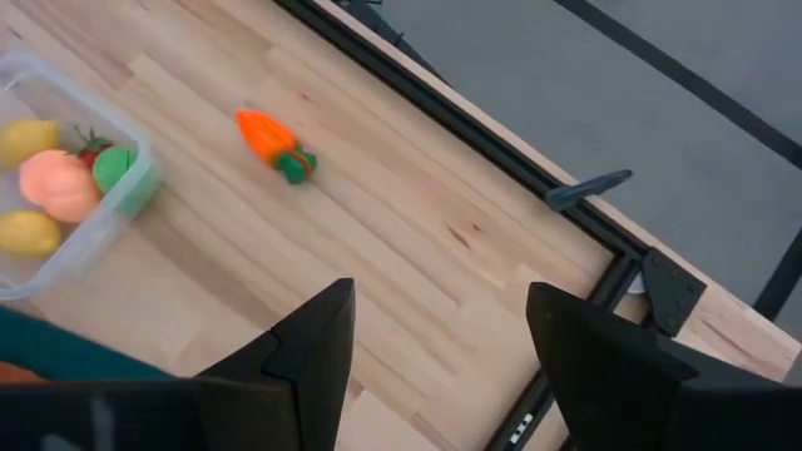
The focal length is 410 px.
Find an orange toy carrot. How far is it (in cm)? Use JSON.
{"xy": [268, 137], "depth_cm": 38.3}
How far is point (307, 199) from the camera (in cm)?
40.5
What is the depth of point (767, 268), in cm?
123.0
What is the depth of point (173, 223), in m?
0.397
